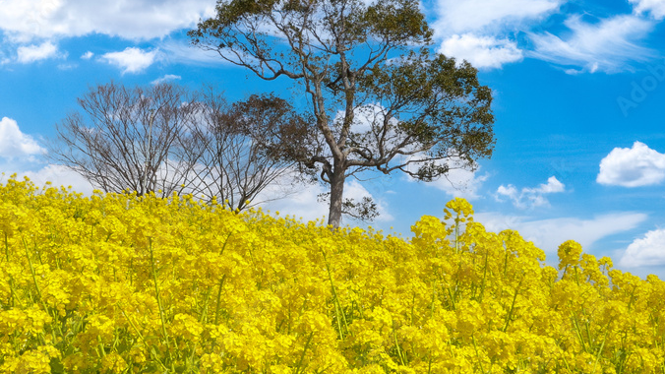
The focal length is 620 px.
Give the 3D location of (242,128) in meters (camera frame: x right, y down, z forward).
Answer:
(-3.71, -2.41, 25.23)

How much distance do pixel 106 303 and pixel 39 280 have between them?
969mm

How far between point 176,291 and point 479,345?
213cm

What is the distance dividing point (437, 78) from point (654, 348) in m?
18.7

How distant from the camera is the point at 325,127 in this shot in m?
23.6

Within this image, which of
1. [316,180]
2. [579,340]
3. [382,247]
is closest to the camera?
[579,340]

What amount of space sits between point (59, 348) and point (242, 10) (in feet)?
70.3

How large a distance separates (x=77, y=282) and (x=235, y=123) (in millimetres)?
22113

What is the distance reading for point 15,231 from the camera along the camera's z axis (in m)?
4.66

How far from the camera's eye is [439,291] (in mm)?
6563

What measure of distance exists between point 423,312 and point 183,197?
354 inches

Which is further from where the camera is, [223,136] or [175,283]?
[223,136]

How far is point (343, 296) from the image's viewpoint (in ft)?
17.1

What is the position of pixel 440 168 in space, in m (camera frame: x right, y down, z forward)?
(4.21, -0.74, 25.03)

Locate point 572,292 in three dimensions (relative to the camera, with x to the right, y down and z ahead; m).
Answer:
(2.23, 0.98, 6.10)

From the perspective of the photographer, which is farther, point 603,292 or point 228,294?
point 603,292

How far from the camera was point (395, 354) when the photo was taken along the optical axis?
466cm

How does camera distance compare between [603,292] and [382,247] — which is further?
[382,247]

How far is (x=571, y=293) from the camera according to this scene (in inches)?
240

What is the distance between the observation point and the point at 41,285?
13.6 feet

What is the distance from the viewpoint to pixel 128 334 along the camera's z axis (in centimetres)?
401

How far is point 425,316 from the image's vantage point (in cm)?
506

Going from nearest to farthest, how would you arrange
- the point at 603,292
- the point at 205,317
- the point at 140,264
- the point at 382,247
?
the point at 205,317, the point at 140,264, the point at 603,292, the point at 382,247
